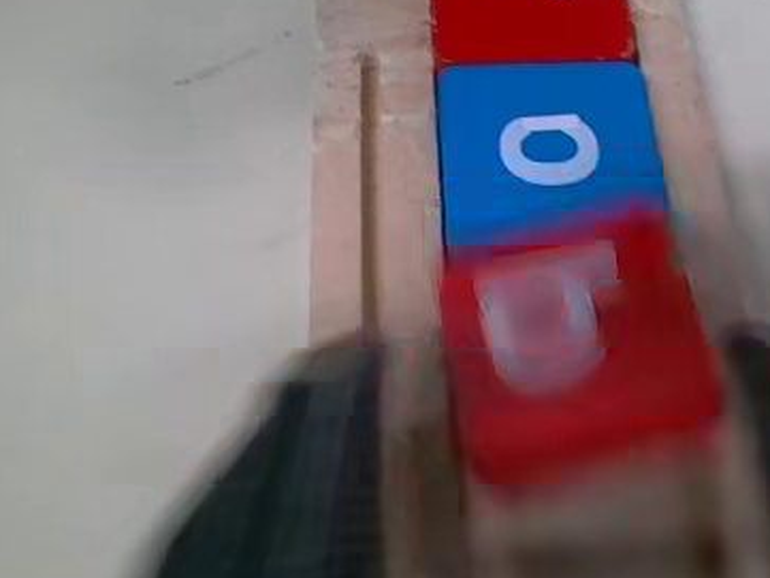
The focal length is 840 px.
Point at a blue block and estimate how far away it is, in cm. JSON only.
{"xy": [547, 143], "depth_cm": 12.4}
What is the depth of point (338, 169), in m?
0.130
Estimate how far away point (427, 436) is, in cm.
10.9
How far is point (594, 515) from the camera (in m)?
0.104
